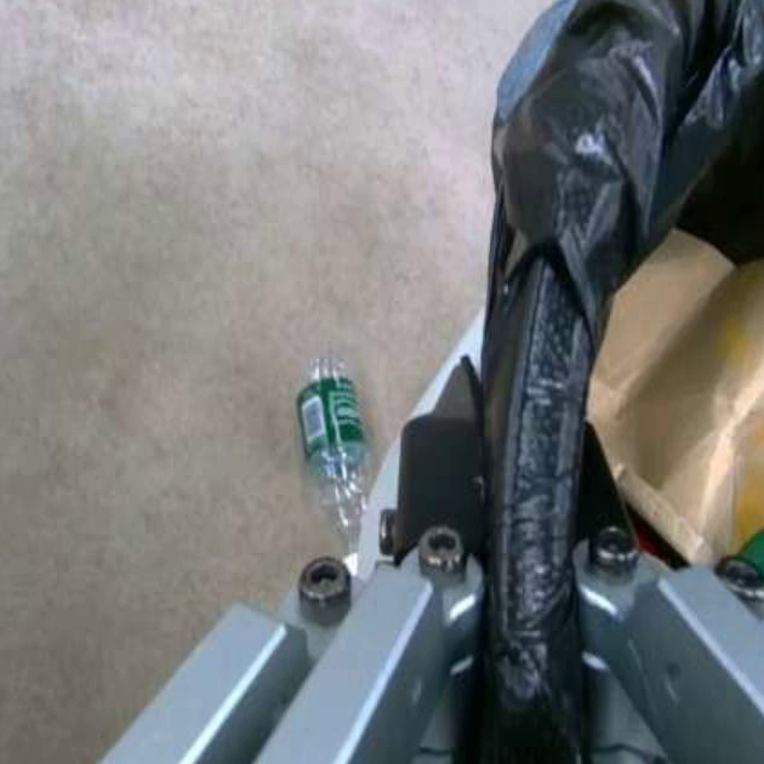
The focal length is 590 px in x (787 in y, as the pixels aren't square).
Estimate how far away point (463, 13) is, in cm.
109.0
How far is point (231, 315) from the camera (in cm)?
64.1
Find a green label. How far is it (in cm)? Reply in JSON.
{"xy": [331, 439], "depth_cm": 55.9}
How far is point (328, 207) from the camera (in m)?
0.759
